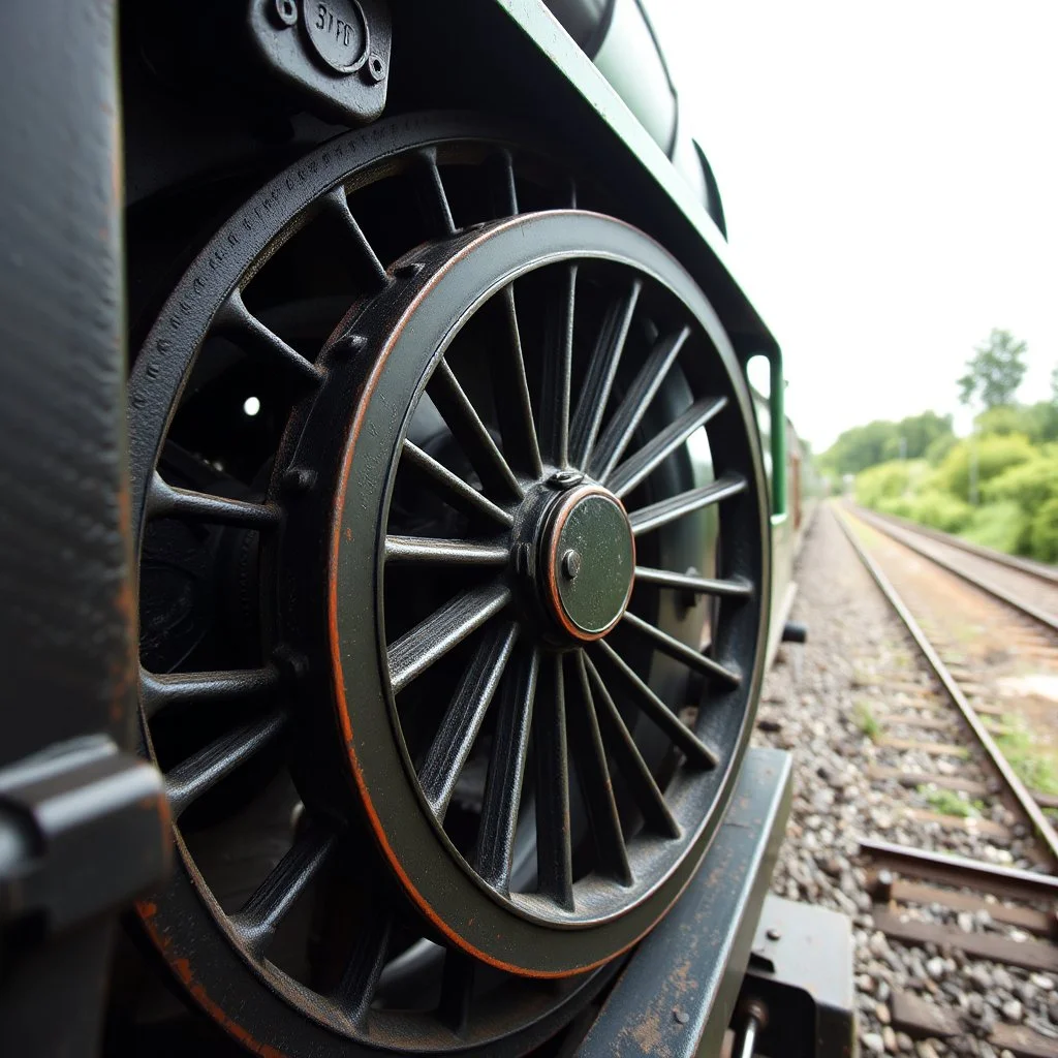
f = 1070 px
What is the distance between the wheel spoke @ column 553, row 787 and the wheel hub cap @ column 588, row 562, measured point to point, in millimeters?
346 millimeters
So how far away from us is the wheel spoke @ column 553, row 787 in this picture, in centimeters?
161.0 centimeters
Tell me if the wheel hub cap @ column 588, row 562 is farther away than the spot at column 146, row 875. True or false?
true
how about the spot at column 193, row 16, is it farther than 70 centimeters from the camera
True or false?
true
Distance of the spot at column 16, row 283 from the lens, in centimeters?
79.3 centimeters
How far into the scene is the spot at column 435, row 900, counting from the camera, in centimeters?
132.1 centimeters
